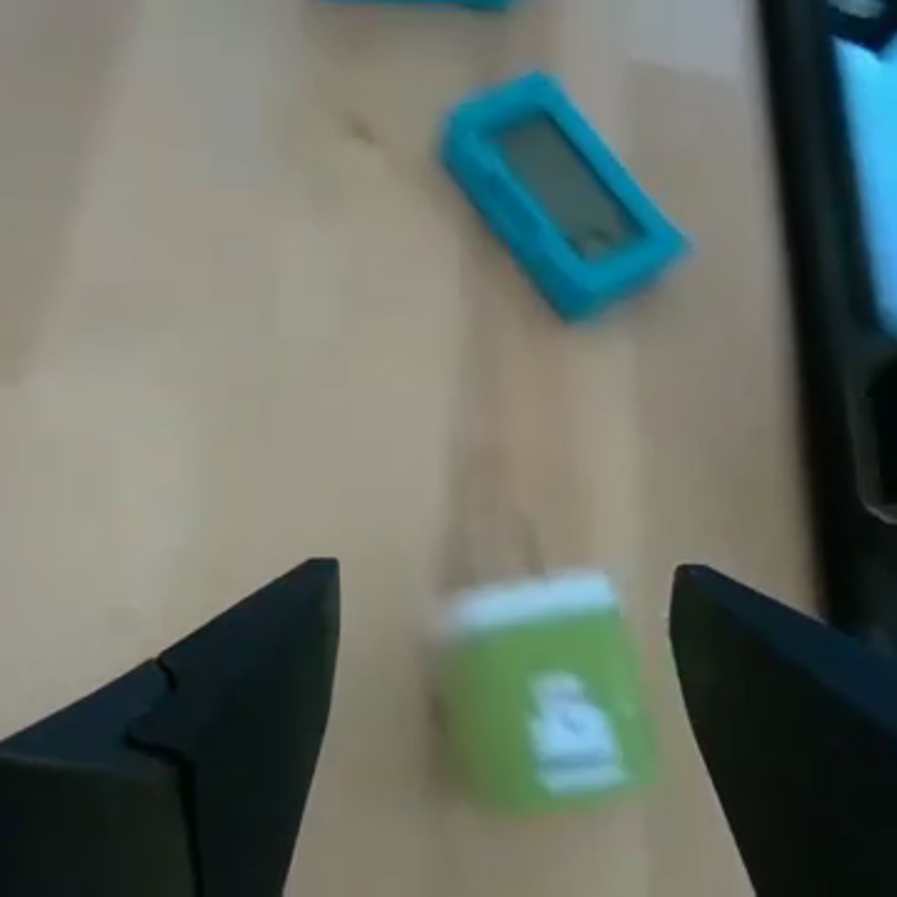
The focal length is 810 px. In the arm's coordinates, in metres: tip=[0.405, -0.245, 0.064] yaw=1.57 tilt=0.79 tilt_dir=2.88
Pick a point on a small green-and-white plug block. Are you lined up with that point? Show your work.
Small green-and-white plug block: at (543, 705)
Where the gripper would land, going straight down: (397, 670)
Offset right in the image ≈ 0.020 m
Offset up in the image ≈ -0.009 m
Image right, in the arm's axes = (cos(yaw), sin(yaw)) = (cos(1.57), sin(1.57)) = (0.001, 1.000)
Image up, in the arm's axes = (-sin(yaw), cos(yaw)) = (-1.000, 0.001)
Move = offset right * image right + offset up * image up = 0.020 * (0.001, 1.000) + (-0.009) * (-1.000, 0.001) = (0.009, 0.020) m
New position = tip + move = (0.405, -0.245) + (0.009, 0.020) = (0.414, -0.225) m
Length of the move = sqrt(0.009^2 + 0.020^2) = 0.022 m
Lined up (within 0.02 m)? 0.022 >= 0.02, so no
